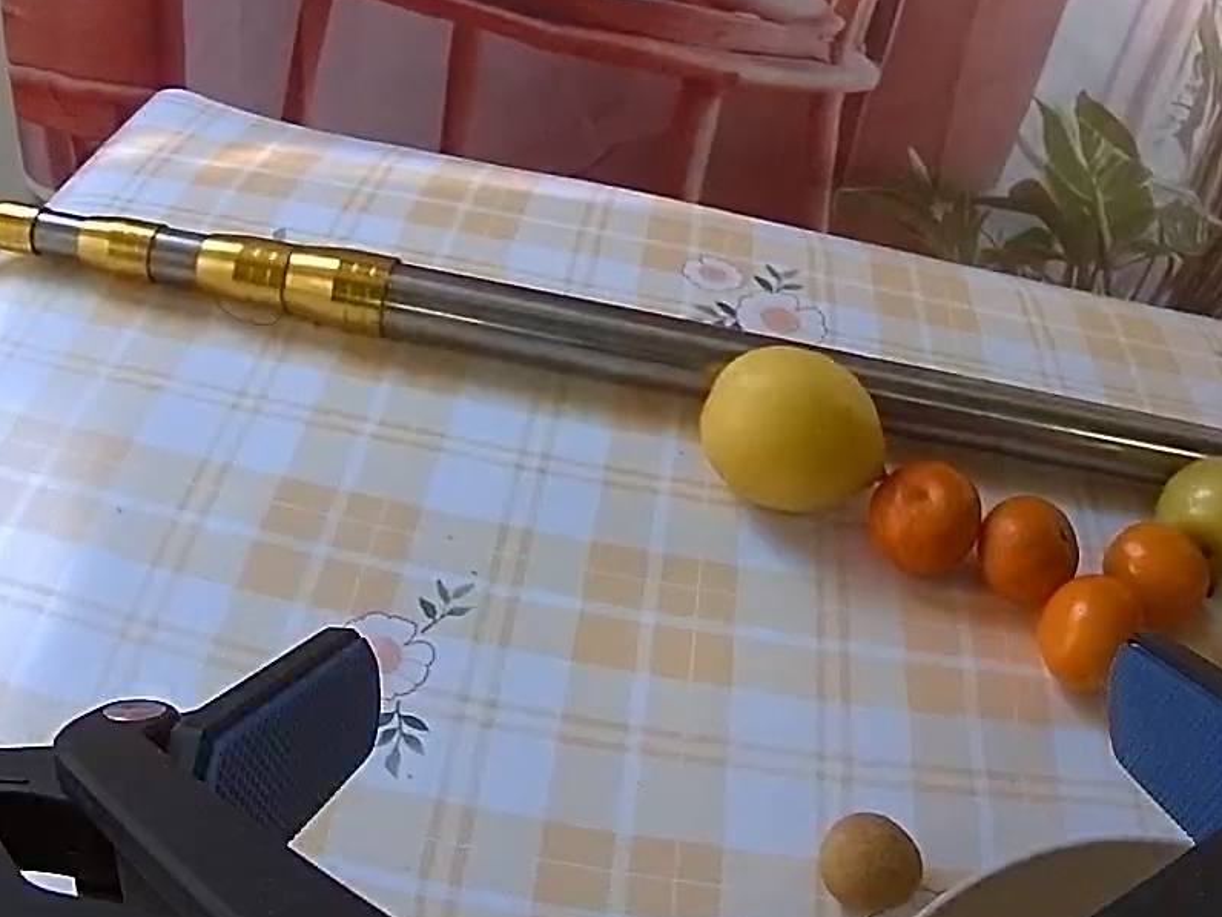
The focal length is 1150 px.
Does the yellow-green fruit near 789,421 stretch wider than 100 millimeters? No.
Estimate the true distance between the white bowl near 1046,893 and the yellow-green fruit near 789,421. Roughly 168 millimeters.
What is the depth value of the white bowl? Roughly 279 millimeters.
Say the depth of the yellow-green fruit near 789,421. Roughly 372 millimeters.
